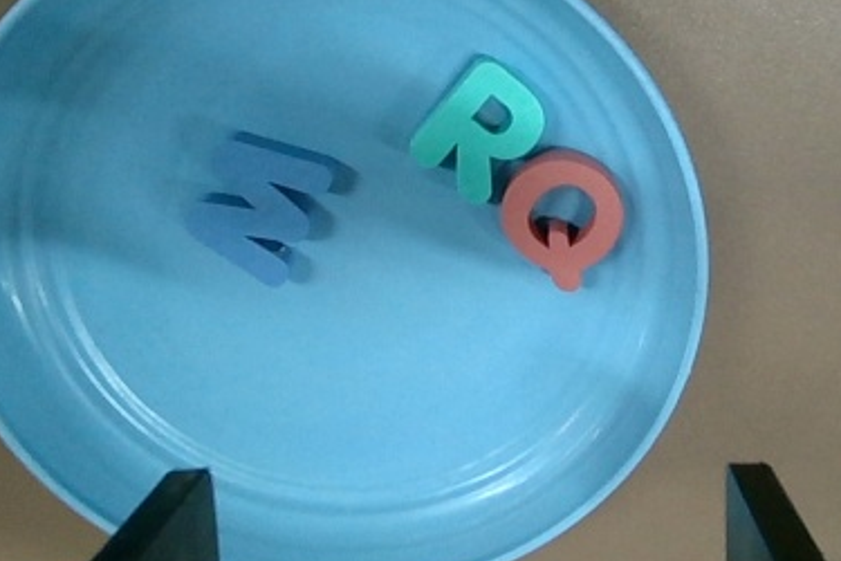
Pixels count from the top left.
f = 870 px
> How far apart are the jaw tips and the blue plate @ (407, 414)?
Roughly 9.7cm.
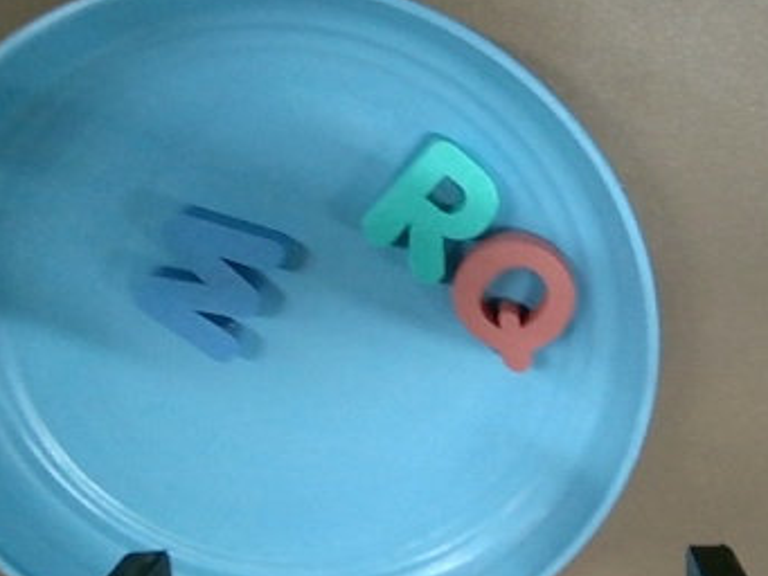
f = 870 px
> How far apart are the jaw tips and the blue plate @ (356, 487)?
Roughly 9.8cm.
